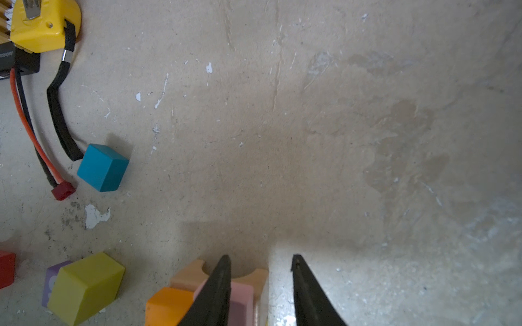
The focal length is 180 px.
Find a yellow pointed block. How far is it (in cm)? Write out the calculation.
Position in the image: (87, 282)
Edges: (61, 268), (107, 305)
Size in pixels = sqrt((107 - 61)**2 + (305 - 268)**2) = 59 px
True size ~ 4.4 cm
Depth = focal length * true size / size in pixels = 180 * 4.4 / 59 = 13.4 cm
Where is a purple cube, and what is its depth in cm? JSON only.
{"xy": [49, 279], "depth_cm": 15.6}
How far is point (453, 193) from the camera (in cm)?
11.1
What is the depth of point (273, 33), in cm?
14.2
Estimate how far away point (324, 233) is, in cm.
12.6
